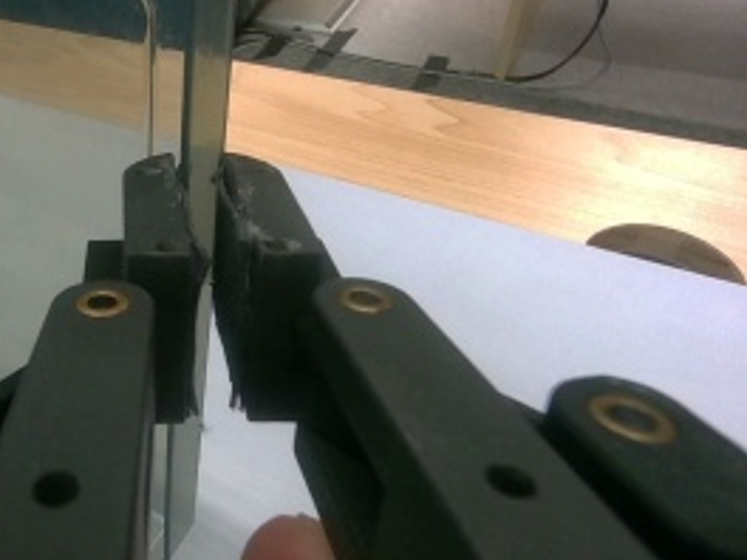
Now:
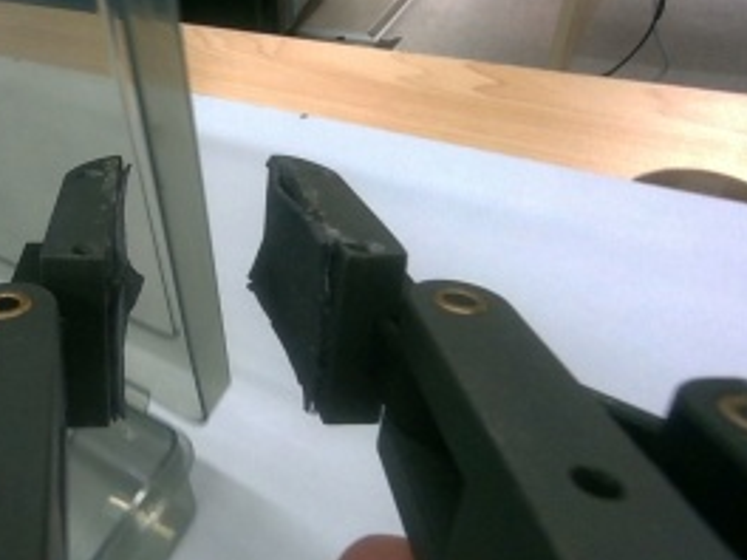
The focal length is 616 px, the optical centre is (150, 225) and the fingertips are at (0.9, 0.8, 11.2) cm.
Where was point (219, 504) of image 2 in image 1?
out of view
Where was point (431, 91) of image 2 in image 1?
[392, 130]
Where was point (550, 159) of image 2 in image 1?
[509, 213]
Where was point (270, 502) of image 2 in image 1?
out of view
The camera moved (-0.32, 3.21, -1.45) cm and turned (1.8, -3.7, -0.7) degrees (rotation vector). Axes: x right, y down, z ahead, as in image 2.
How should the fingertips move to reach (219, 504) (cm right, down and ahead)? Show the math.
Match in image 1: out of view, so can't triangulate
Estimated depth ≈ 16.8 cm
Right of the camera = (x - centre x) · depth / focal length = (219 - 150) · 16.8 / 616 = 1.9 cm
Down from the camera = (y - centre y) · depth / focal length = (504 - 225) · 16.8 / 616 = 7.6 cm
From the fingertips = (right, down, depth) - fingertips = (1.9, 7.6, 16.8) - (0.9, 0.8, 11.2) = (1.0, 6.8, 5.6) cm
Between the fingers? no
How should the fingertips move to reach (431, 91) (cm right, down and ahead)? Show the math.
Match in image 1: (392, 130)
Lens distortion: small
Corrected for the turn = (392, 130) rotated by (-1.8, 3.7, 0.7) degrees = (439, 151)
Disparity in y = 151 - 91 = 60 px
Pixels from centre = 151 - 225 = -74 px
Depth = (focal length · move down - pixels from centre · move ahead) / disparity = (616 · 3.21 - (-74) · (-1.45)) / 60 = (1977.36 - 107.3) / 60 = 1870.06 / 60 = 31.2 cm
Right of the camera = (x - centre x) · depth / focal length = (431 - 150) · 31.2 / 616 = 14.2 cm
Down from the camera = (y - centre y) · depth / focal length = (91 - 225) · 31.2 / 616 = -6.8 cm
From the fingertips = (right, down, depth) - fingertips = (14.2, -6.8, 31.2) - (0.9, 0.8, 11.2) = (13.3, -7.6, 20.0) cm
Between the fingers? no
